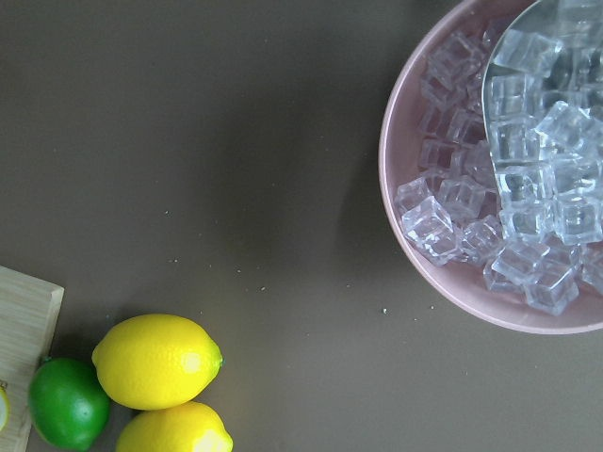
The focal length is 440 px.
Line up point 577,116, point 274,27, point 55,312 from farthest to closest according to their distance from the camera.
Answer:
point 55,312
point 274,27
point 577,116

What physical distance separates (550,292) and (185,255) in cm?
25.9

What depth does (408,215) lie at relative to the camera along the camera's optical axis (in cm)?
27.6

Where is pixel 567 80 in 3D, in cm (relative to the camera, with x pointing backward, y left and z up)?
(-24.4, -14.9, 8.1)

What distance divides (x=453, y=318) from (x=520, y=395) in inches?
3.33

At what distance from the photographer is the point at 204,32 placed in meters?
0.334

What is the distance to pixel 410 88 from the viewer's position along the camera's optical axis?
0.876ft

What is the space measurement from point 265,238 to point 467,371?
0.195 metres

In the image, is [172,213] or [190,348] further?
[172,213]

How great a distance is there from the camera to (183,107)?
1.115ft

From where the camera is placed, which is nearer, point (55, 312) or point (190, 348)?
point (190, 348)

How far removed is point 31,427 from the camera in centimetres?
36.2

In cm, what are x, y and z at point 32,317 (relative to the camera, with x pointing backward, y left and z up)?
(-34.5, 21.5, -7.4)

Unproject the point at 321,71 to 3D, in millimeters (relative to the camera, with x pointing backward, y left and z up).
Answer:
(-333, -15, 117)

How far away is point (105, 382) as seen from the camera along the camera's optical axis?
0.992 feet

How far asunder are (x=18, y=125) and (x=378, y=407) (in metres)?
0.368

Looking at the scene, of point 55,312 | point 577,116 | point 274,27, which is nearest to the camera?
point 577,116

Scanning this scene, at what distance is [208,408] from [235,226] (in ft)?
0.470

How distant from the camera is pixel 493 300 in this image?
0.276 meters

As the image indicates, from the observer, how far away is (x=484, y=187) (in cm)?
27.9

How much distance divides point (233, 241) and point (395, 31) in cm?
20.3

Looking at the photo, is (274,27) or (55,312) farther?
(55,312)

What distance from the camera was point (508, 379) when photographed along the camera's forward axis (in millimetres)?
350
